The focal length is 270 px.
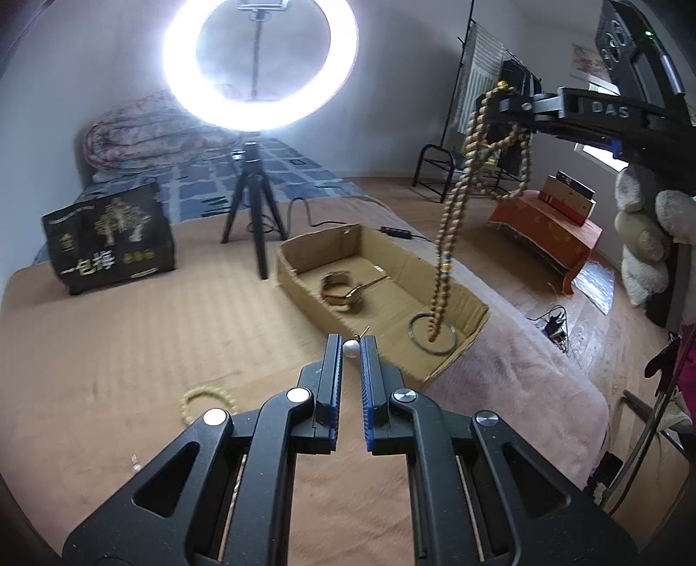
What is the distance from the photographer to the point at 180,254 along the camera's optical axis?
405 mm

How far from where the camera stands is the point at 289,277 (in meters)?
0.327

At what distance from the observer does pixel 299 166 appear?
0.961 m

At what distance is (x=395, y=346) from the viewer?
1.051 ft

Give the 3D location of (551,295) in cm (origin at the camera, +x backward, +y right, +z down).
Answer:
(-109.5, 105.3, 10.5)

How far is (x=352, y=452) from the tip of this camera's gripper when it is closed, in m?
0.157

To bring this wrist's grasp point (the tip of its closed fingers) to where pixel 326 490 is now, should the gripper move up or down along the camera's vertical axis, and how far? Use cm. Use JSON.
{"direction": "down", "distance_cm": 15.5}

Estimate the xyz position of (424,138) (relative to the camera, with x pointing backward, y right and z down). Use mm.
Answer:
(-2058, 665, -1193)

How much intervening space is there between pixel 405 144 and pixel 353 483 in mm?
2277

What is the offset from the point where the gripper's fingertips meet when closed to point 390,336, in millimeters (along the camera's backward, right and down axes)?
(-204, 54, 43)

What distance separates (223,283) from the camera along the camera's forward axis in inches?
14.59

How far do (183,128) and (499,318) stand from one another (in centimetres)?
117.8

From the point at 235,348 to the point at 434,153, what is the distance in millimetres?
2185

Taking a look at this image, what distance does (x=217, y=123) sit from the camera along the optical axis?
0.918 ft

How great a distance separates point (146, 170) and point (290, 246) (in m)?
0.902

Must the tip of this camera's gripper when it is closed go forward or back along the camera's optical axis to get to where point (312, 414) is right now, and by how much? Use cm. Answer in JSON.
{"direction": "back", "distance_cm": 5.6}

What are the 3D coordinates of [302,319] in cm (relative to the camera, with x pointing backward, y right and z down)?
(-34.2, -6.0, 5.7)

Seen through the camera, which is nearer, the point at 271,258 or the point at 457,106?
the point at 271,258

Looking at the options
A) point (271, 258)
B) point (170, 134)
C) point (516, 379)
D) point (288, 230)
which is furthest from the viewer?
point (170, 134)

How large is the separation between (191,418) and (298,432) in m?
0.218

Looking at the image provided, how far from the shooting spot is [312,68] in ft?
0.916

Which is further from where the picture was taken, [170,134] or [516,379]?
[170,134]

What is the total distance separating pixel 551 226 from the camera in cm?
123.0

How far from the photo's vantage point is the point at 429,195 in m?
1.919

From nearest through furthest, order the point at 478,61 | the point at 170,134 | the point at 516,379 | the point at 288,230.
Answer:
the point at 516,379
the point at 288,230
the point at 170,134
the point at 478,61

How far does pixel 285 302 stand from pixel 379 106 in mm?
1872

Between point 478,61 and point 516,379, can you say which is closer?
point 516,379
